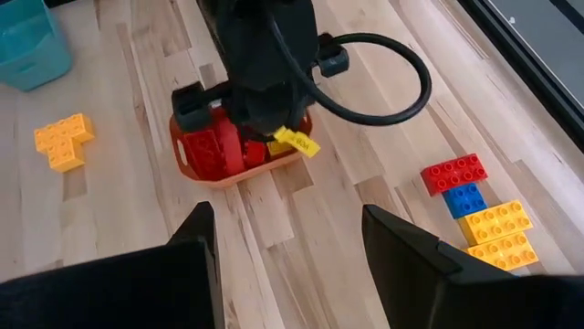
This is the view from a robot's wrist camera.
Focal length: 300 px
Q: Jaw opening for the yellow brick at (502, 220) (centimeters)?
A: 3.2
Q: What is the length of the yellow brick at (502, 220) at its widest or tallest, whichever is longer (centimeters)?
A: 6.9
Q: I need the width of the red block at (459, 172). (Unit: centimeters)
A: 2.9
